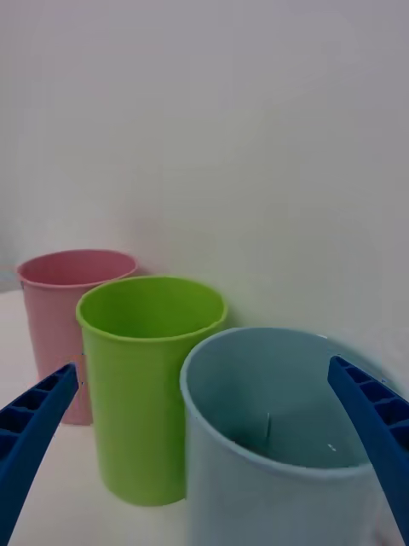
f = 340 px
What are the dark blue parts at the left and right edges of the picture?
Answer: The gripper's fingers
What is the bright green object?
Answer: It is an open, round bin shaped like a bucket or cup.
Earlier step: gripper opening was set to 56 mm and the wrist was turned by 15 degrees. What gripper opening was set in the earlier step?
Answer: 56 mm
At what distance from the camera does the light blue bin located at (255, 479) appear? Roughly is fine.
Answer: roughly 192 millimeters
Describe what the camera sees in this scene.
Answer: Three open, empty-looking bins in different colors stand in a row on a white surface against a pale wall. Two dark blue gripper fingers reach in from the lower left and right edges.
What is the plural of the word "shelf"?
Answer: Shelves
